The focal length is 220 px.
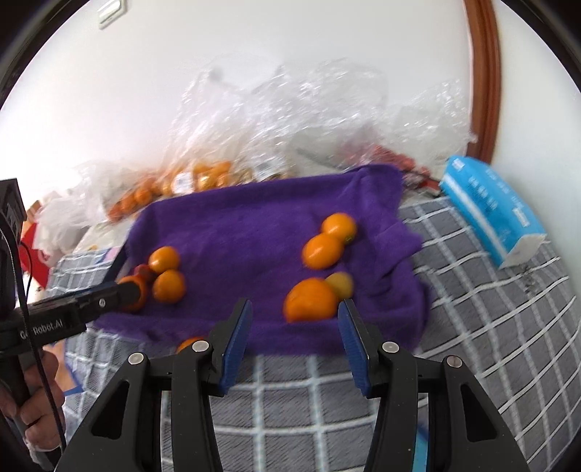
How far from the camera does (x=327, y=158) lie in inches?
12.23

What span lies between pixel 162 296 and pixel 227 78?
385 mm

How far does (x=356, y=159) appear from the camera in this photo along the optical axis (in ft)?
1.003

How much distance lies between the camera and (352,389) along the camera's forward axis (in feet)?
0.437

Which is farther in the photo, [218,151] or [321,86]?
[218,151]

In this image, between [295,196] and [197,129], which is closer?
[295,196]

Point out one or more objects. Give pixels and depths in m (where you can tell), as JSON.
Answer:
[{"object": "grey checked cloth", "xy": [472, 327], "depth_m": 0.136}, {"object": "blue tissue pack", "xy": [494, 211]}, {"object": "purple towel", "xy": [254, 218], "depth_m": 0.284}, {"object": "larger orange", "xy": [311, 300], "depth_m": 0.155}]

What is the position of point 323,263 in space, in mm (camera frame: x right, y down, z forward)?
(26, 14, 201)

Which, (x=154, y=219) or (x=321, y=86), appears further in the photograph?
(x=154, y=219)

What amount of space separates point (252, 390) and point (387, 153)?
1.211 feet

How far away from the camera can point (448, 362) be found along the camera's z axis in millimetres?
60

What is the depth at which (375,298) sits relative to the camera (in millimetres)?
177

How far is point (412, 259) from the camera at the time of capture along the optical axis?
7.94 inches

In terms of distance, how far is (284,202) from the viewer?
0.293 m

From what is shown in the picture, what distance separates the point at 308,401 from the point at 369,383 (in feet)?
0.316

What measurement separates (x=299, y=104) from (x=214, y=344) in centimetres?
29.1

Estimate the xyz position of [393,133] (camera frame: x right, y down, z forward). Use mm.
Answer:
(173, -199, 328)

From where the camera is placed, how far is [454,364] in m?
0.058
